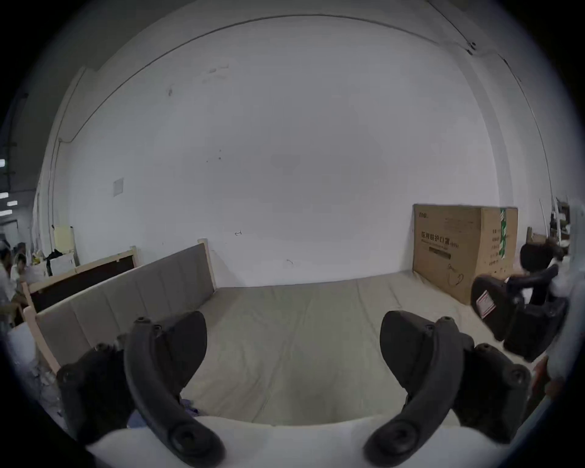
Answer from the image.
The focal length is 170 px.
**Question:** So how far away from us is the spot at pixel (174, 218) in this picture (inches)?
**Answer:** The range from the camera to the spot at pixel (174, 218) is 45.2 inches.

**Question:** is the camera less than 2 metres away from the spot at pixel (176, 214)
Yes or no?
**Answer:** Yes.

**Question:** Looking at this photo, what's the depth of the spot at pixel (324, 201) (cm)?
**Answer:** From where the picture was taken, the spot at pixel (324, 201) is about 108.3 centimetres away.

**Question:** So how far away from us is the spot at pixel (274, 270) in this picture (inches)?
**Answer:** The spot at pixel (274, 270) lies at roughly 46.0 inches from the camera.

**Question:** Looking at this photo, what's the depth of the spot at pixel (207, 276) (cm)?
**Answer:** In this image, the depth of the spot at pixel (207, 276) is roughly 108.9 centimetres.

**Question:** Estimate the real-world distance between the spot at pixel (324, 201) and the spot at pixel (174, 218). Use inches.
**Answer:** The real-world distance between the spot at pixel (324, 201) and the spot at pixel (174, 218) is approximately 44.7 inches.

